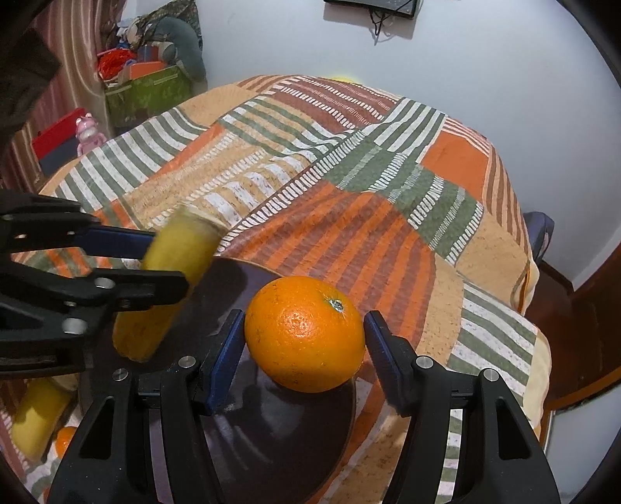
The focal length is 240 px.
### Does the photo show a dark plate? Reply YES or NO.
YES

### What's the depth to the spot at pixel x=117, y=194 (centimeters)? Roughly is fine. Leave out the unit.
24

